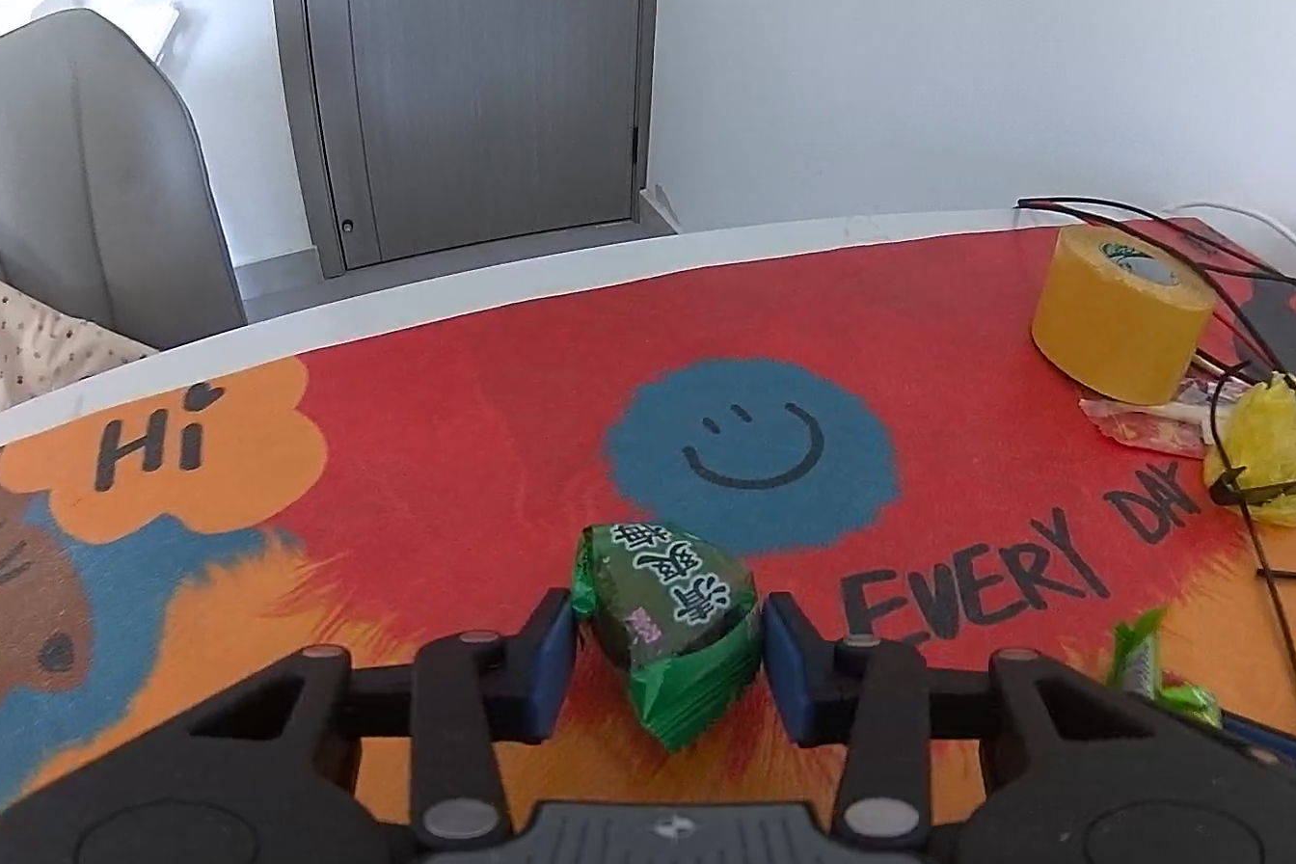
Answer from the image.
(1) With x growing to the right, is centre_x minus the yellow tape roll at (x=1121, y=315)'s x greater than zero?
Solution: No
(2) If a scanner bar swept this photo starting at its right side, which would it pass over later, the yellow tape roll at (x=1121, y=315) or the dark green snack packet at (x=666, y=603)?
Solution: The dark green snack packet
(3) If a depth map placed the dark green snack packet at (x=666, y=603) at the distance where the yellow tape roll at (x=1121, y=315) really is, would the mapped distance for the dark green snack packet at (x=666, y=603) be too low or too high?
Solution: Too high
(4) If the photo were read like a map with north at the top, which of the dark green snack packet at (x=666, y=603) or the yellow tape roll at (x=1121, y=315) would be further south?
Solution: The dark green snack packet
